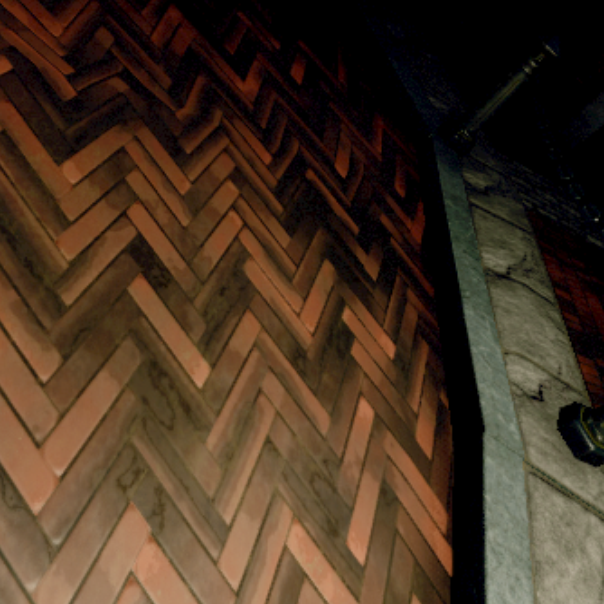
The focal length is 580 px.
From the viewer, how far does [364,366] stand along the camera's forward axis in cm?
252

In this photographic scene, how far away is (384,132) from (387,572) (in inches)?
116

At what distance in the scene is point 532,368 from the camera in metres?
3.02

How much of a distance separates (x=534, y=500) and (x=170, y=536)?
1569mm

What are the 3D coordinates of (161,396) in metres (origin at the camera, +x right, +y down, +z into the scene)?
(-0.45, 0.31, 1.86)

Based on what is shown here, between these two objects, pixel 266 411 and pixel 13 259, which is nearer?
pixel 13 259

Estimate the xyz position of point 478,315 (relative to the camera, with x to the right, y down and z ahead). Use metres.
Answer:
(0.90, 0.07, 2.98)

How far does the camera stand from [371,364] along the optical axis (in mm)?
2561

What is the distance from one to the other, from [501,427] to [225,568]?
1415 millimetres

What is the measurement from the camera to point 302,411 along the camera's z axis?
7.14ft

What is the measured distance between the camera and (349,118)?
12.6 feet

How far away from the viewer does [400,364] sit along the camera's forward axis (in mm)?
2685

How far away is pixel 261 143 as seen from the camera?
9.98 feet

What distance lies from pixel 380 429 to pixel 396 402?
0.20m

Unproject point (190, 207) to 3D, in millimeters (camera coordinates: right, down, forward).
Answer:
(-471, -401, 2451)

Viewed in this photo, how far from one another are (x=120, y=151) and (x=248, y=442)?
4.31ft

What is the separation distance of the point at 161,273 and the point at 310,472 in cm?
90

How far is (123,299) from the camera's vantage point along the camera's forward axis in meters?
1.99

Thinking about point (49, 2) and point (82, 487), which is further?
point (49, 2)

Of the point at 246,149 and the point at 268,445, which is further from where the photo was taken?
the point at 246,149

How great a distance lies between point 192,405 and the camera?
1911 mm

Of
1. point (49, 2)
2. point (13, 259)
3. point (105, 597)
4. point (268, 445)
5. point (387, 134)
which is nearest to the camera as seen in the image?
point (105, 597)

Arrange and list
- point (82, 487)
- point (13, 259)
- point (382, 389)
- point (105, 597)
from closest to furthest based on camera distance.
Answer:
point (105, 597)
point (82, 487)
point (13, 259)
point (382, 389)
